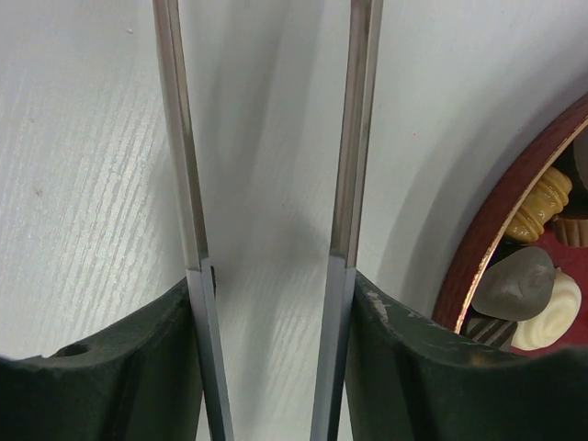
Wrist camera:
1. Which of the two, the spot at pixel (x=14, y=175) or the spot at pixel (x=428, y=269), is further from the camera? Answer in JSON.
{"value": "spot at pixel (x=428, y=269)"}
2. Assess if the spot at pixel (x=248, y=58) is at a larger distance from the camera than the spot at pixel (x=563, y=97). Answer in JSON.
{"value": false}
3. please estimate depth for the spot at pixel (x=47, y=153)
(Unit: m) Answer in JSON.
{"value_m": 0.13}
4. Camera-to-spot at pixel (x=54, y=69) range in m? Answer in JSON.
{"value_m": 0.12}
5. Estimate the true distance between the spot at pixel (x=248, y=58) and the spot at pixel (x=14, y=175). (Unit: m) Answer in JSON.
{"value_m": 0.09}
